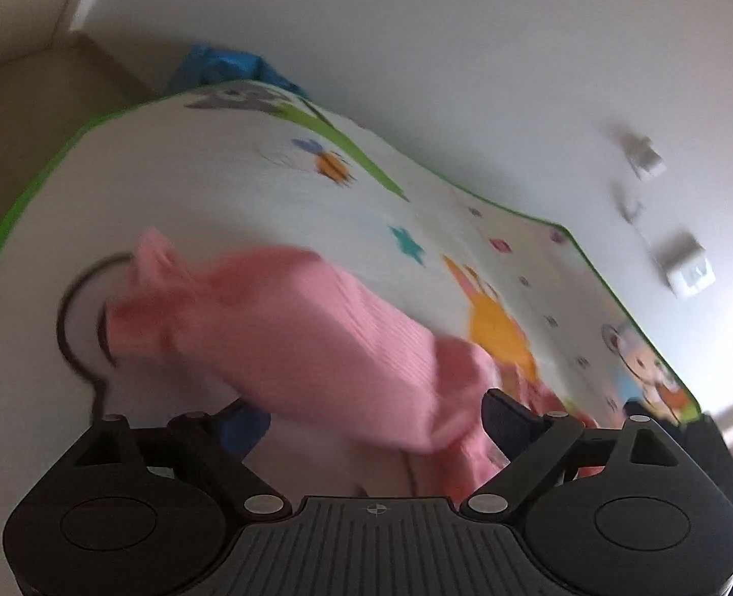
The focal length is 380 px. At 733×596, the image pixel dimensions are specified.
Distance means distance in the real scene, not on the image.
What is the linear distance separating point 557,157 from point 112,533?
0.956 m

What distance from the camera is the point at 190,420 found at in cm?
9.4

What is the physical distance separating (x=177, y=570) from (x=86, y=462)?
0.048 meters

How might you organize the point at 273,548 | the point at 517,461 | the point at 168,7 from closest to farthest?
the point at 273,548, the point at 517,461, the point at 168,7

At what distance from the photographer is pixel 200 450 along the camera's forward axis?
0.078 metres

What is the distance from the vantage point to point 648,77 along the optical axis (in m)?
0.601

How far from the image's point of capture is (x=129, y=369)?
0.439 feet

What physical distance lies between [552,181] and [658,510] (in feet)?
3.006

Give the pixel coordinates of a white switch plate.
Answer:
(689, 270)

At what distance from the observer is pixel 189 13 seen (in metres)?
0.648

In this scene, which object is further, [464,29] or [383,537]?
[464,29]

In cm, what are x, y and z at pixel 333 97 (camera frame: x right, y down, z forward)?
(-7.8, -45.6, 78.0)

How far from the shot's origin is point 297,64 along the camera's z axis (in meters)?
0.734

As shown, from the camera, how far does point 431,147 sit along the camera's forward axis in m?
0.826

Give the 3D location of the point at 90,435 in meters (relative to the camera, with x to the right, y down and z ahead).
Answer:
(-0.072, 0.035, 0.074)

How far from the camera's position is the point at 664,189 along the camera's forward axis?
2.411ft

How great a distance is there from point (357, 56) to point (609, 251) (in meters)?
0.803

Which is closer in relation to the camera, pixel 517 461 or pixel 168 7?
pixel 517 461
